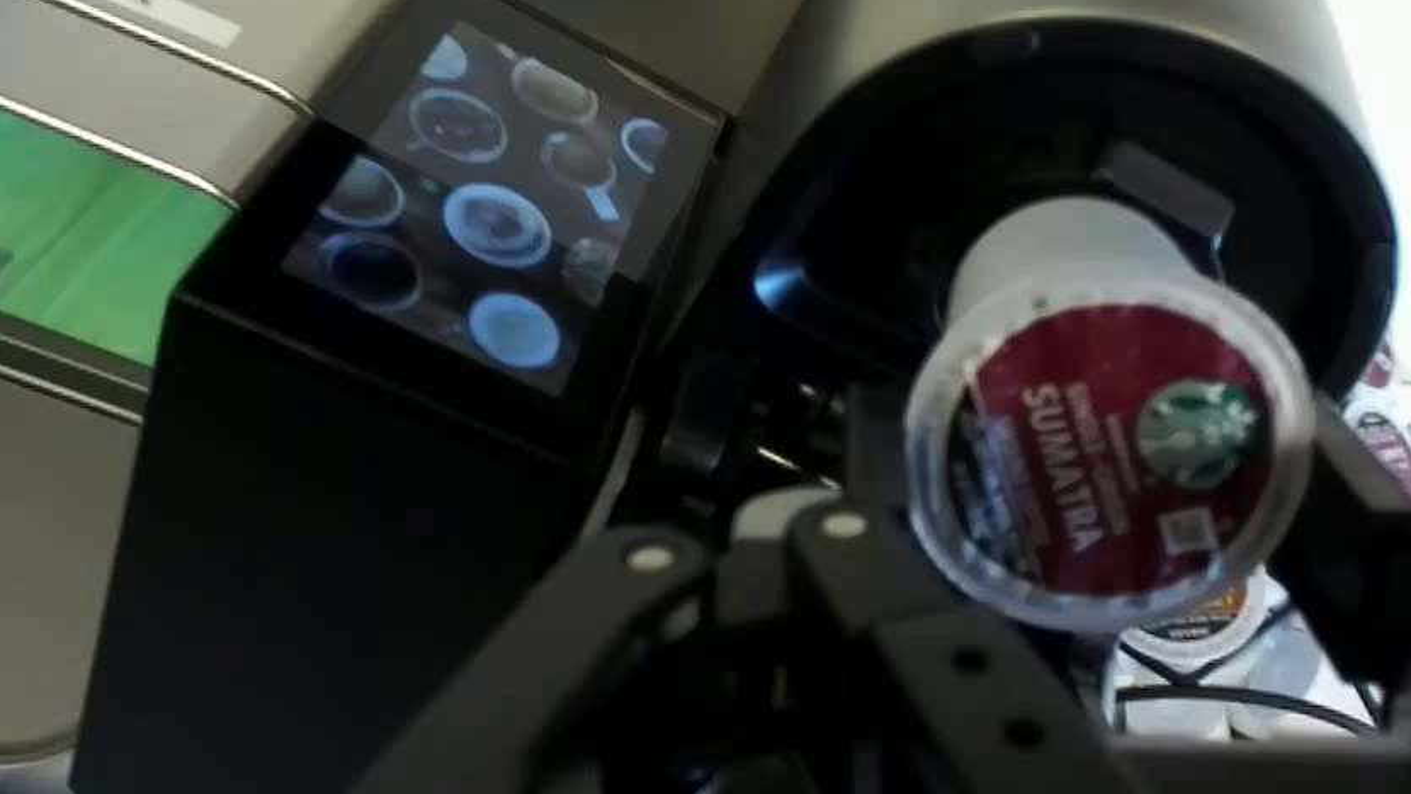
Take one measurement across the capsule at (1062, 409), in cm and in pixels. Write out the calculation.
Actual size ≈ 4.7 cm
Edge pixels: (929, 353), (1296, 509)
Size in pixels = √((1296 - 929)² + (509 - 353)²) = 399 px
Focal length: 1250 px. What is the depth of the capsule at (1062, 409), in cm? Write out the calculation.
Depth = focal length × actual size / size in pixels = 1250 × 4.7 / 399 = 14.7 cm
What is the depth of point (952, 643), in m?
0.098
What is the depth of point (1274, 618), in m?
0.372
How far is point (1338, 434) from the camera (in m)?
0.148
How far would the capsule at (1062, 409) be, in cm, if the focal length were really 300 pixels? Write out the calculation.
Depth = focal length × actual size / size in pixels = 300 × 4.7 / 399 = 3.5 cm
